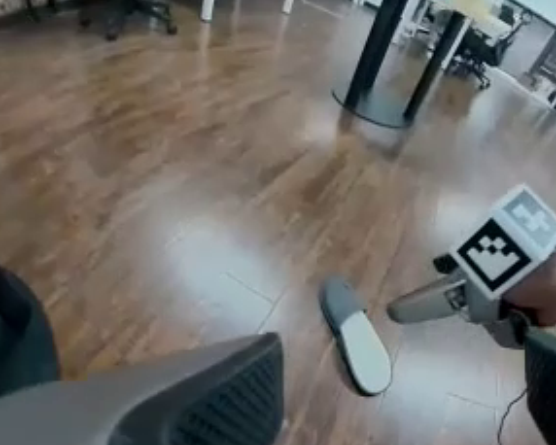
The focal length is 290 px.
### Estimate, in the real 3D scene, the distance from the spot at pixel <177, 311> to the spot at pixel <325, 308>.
38.1 centimetres

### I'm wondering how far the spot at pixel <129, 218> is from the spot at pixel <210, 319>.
39.9 centimetres

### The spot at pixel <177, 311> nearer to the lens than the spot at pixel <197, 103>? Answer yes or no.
Yes

